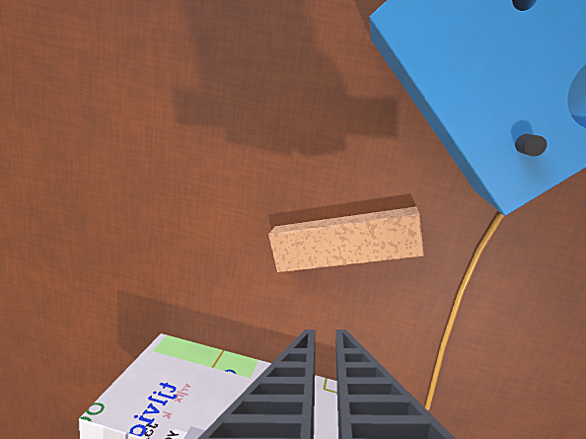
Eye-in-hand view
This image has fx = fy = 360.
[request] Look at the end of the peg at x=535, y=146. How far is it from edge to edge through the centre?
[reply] approximately 0.8 cm
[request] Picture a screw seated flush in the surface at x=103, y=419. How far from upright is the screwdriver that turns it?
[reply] approximately 89°
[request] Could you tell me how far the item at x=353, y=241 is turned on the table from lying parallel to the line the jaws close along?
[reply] approximately 10°
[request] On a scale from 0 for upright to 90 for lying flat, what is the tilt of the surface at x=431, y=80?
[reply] approximately 90°
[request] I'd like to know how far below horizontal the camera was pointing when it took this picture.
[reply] approximately 69°
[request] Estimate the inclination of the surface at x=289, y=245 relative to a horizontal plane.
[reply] approximately 0°
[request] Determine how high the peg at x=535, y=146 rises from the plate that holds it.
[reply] approximately 1.1 cm
